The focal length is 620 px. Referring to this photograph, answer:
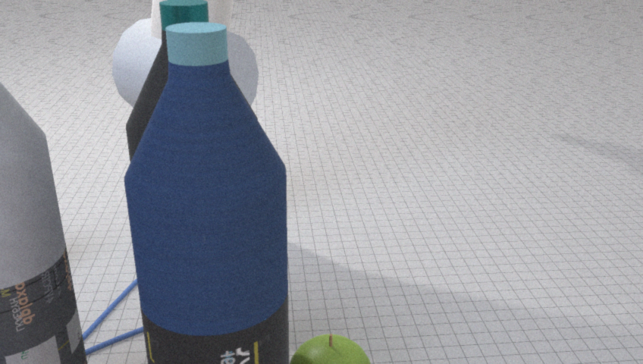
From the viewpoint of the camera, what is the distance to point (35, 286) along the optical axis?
386 mm

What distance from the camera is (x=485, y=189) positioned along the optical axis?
34.68 inches

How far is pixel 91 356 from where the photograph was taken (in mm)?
549

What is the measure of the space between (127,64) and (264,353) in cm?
40.6

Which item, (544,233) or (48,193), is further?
(544,233)

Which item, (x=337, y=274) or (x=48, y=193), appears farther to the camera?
(x=337, y=274)

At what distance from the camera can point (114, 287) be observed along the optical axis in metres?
0.65

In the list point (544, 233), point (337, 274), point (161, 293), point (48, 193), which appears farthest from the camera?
point (544, 233)

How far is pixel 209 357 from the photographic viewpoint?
0.34m

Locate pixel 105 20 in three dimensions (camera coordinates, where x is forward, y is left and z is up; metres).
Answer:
(2.114, 0.737, 0.550)

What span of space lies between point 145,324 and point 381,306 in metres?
0.32

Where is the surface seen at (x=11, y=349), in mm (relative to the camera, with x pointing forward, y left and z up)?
(389, 195, -106)

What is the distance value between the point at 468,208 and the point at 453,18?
1559mm

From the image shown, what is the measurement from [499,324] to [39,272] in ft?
1.36

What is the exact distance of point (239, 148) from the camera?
312 mm

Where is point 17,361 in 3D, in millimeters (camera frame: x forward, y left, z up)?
(394, 194, -114)

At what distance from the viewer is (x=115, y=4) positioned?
2.45 meters

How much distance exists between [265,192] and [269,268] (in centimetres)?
4.7

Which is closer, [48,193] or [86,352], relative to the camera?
[48,193]

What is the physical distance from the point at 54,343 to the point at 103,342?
0.510 feet

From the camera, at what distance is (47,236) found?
0.39m

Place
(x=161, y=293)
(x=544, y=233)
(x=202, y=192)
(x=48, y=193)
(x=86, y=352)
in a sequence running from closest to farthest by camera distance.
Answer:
(x=202, y=192)
(x=161, y=293)
(x=48, y=193)
(x=86, y=352)
(x=544, y=233)

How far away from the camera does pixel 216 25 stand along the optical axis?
1.036 feet
